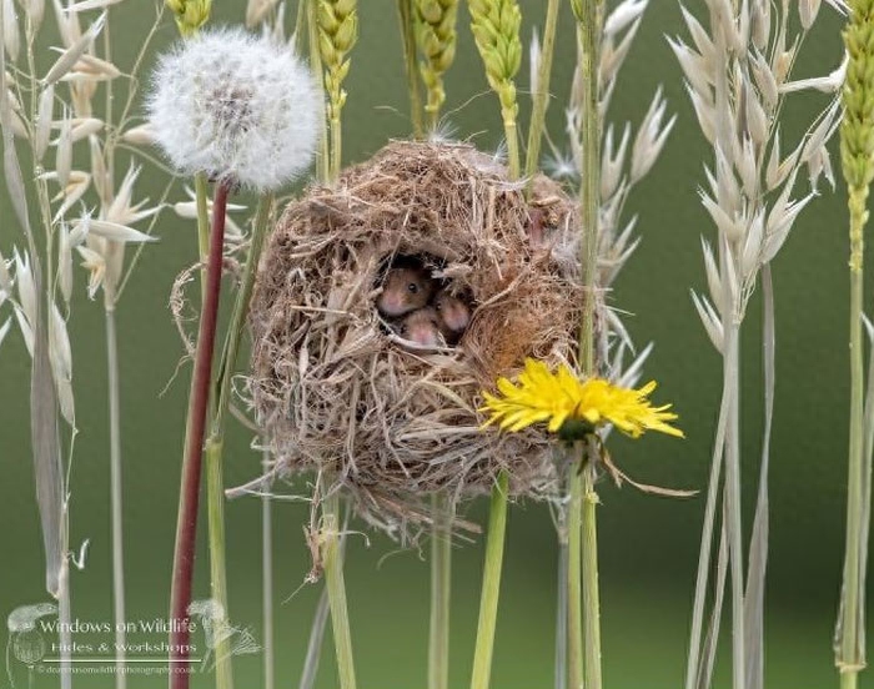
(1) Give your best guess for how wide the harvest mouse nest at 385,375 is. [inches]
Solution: It measures about 3.8 inches.
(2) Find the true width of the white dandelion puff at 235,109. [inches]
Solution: The white dandelion puff at 235,109: about 1.8 inches.
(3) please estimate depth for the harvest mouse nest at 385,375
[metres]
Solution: 0.554 metres.
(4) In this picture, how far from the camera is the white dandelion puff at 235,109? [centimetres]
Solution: About 54.1 centimetres.
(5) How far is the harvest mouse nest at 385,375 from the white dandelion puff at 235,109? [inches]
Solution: About 3.1 inches apart.
